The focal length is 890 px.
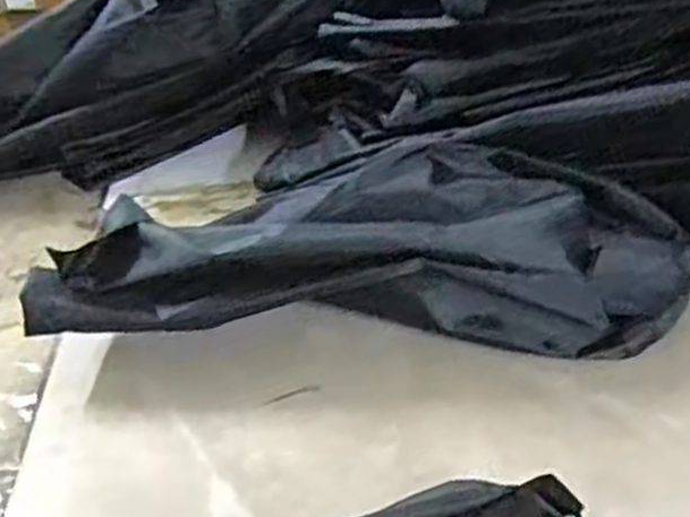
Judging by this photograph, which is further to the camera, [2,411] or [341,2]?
[341,2]

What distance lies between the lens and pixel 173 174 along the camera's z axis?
2.763ft

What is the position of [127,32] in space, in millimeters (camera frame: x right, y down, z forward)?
(-185, -193, 760)

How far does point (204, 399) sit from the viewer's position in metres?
0.56

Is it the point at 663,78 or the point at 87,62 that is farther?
the point at 87,62

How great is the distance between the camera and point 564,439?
51.8cm

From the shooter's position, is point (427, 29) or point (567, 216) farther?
point (427, 29)

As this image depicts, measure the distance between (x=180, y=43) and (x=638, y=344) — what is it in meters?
0.45

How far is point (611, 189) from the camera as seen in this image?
23.61 inches

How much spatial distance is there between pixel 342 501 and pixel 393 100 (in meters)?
0.32

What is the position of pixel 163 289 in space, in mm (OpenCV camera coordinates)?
(-112, 19, 547)

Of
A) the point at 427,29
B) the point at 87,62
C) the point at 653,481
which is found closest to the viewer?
the point at 653,481

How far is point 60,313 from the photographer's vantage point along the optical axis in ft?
1.85

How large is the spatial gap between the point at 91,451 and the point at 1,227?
352mm

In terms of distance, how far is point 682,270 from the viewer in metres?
0.59

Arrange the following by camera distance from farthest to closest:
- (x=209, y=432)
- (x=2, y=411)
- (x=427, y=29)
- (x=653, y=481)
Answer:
(x=427, y=29)
(x=2, y=411)
(x=209, y=432)
(x=653, y=481)

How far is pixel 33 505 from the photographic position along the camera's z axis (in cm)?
50.3

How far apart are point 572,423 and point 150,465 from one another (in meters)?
0.25

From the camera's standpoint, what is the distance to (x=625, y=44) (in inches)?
24.26

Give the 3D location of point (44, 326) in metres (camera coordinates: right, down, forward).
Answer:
(-0.190, 0.043, 0.565)

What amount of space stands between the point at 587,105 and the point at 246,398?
31.7cm

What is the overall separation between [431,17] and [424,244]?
0.23 m

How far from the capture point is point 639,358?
0.57m
